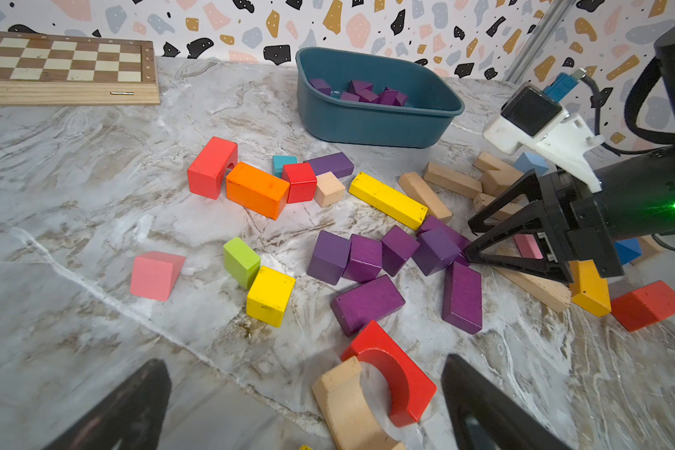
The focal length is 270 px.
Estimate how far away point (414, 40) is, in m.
0.631
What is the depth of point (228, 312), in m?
0.210
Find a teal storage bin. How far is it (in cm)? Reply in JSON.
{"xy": [368, 127], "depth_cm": 36.9}
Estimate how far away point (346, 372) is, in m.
0.174
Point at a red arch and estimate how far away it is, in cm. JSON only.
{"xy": [393, 372], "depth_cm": 19.2}
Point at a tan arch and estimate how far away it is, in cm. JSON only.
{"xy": [346, 405], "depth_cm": 17.6}
